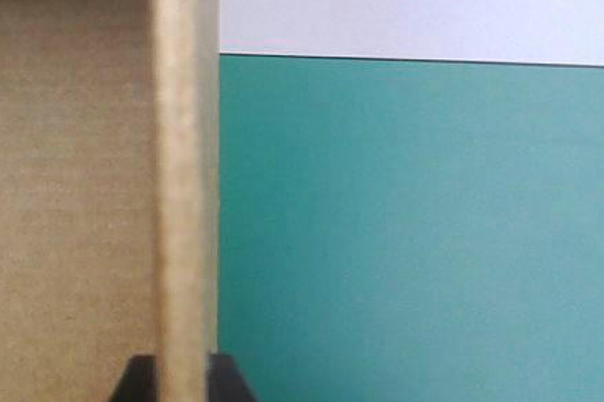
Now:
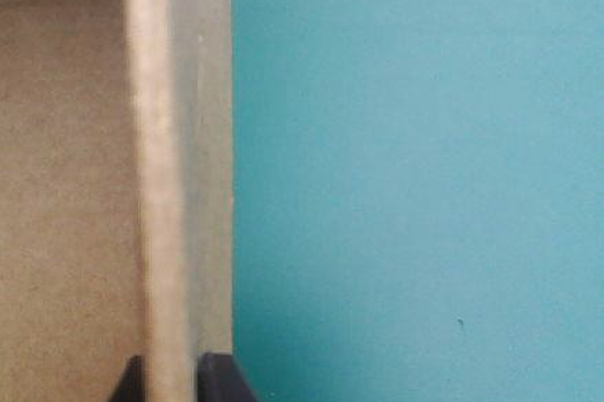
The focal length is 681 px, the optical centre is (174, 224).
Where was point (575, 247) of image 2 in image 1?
out of view
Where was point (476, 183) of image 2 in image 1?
[552, 281]
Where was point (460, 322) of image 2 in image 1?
out of view
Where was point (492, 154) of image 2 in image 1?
[570, 254]
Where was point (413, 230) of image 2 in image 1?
[489, 321]
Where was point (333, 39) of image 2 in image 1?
[419, 137]
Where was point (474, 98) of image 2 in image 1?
[554, 201]
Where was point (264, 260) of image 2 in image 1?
[342, 337]
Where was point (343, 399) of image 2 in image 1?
out of view
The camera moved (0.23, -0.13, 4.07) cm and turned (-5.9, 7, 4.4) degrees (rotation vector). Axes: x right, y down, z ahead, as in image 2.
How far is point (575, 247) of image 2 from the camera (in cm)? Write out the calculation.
Same point in image 1: out of view, so can't triangulate
Depth by eye ≈ 33.0 cm
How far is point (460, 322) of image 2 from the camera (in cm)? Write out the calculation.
Same point in image 1: out of view, so can't triangulate
Depth by eye ≈ 33.4 cm
